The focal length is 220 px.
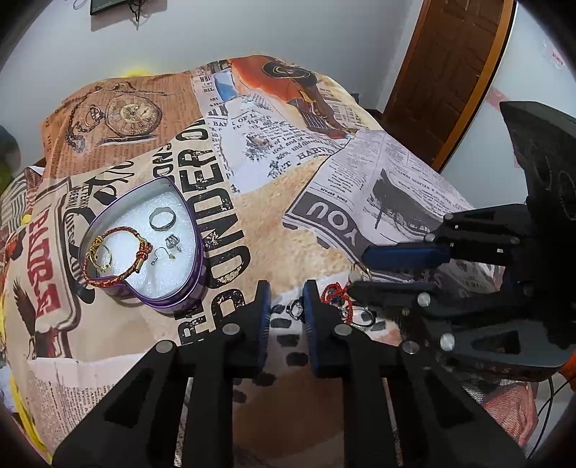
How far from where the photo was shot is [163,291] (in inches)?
4.56

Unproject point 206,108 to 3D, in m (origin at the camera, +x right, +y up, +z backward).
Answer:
(-0.189, 0.283, -0.426)

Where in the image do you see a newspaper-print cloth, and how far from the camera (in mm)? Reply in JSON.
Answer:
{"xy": [274, 230], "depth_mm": 156}

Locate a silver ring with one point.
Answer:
(296,310)

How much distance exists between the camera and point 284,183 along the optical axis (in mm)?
189

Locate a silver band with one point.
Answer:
[163, 220]

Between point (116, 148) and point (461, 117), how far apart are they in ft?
4.421

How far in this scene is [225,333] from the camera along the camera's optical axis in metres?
0.075

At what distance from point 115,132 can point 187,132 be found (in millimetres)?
213

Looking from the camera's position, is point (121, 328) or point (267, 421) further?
point (121, 328)

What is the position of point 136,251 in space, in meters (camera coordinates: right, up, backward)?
(-0.106, -0.013, -0.128)

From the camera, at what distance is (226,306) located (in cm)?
13.1

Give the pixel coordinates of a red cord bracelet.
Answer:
(337, 292)

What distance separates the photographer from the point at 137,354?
0.348 ft

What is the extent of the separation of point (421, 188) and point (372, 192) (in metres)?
0.113

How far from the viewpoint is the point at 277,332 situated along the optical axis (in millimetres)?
104

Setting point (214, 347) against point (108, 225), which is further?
point (108, 225)

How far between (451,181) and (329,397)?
1308 millimetres

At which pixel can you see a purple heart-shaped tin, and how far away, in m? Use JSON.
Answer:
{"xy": [187, 288], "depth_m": 0.121}

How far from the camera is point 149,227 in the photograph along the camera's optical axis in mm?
142

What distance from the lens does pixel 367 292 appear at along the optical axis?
11.8cm

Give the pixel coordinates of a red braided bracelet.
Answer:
[119,252]

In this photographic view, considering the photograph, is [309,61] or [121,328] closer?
[121,328]
